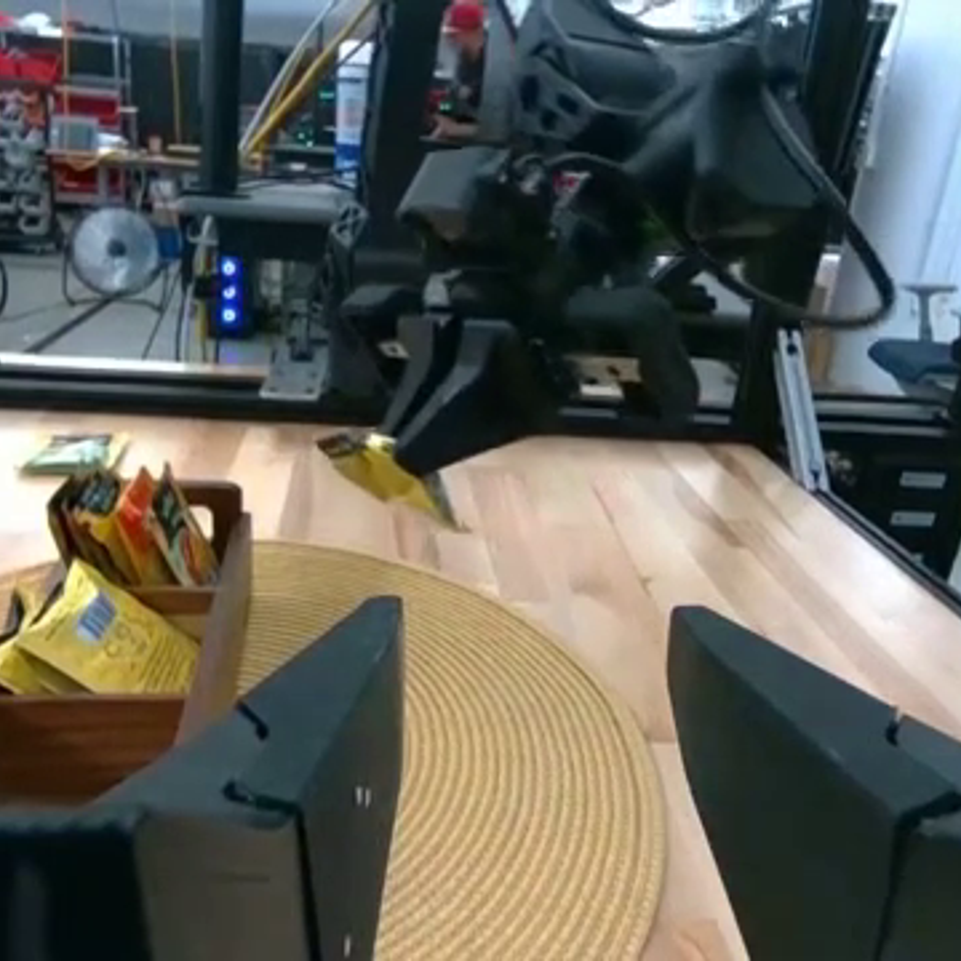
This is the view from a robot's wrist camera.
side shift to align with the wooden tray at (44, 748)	Left 5.9 in
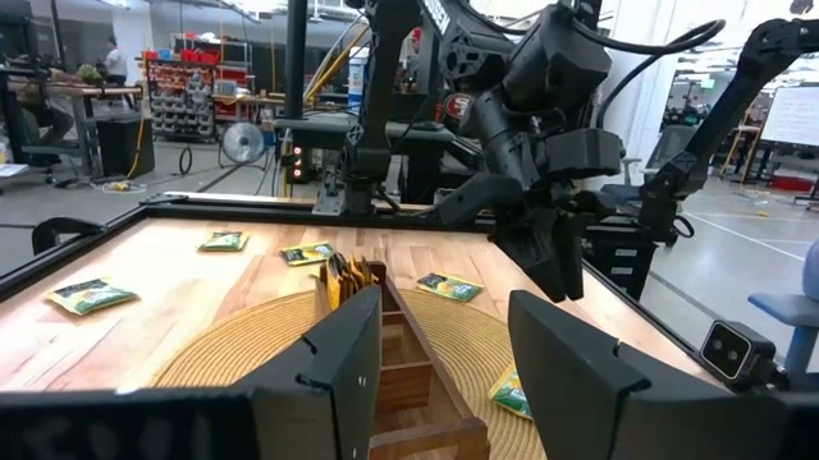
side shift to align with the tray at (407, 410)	Left 0.6 in
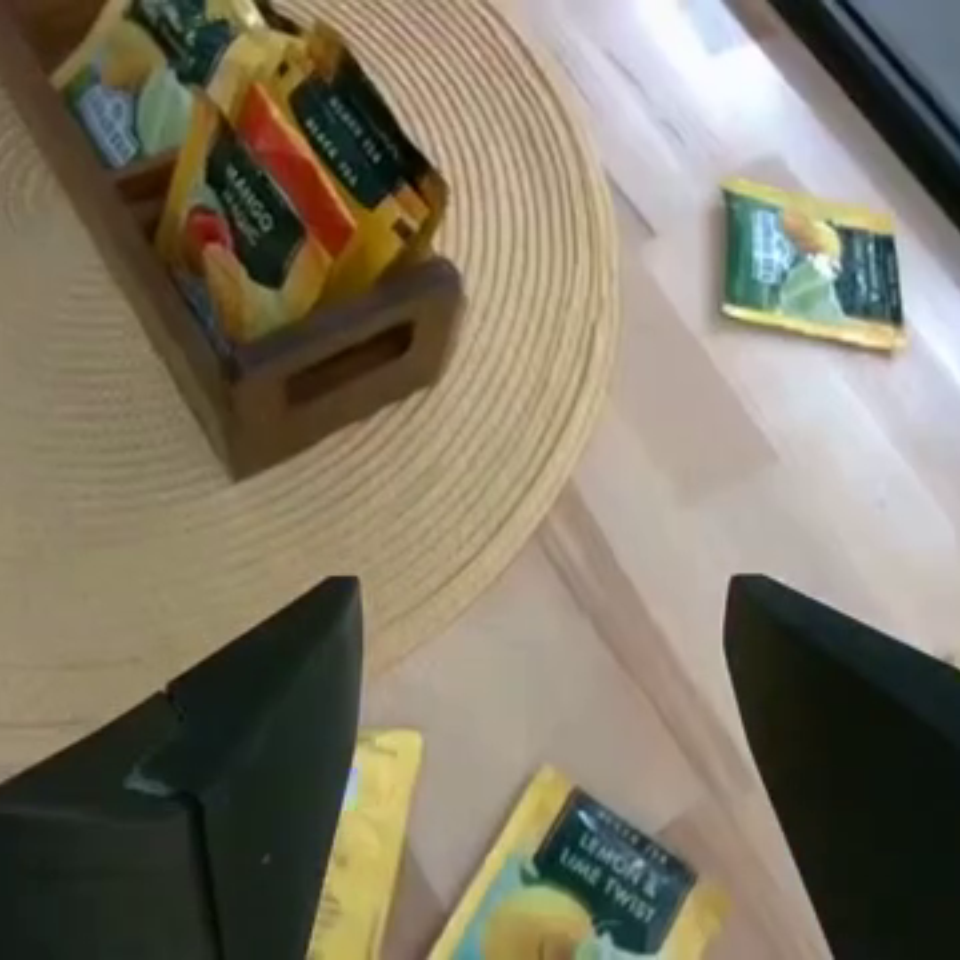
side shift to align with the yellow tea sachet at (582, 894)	Right 0.7 in
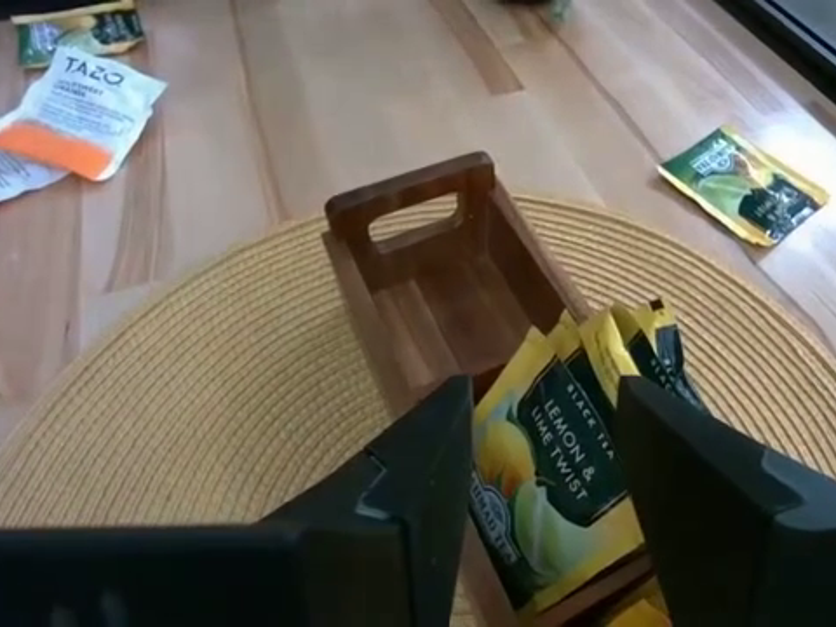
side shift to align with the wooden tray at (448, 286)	Left 1.4 in
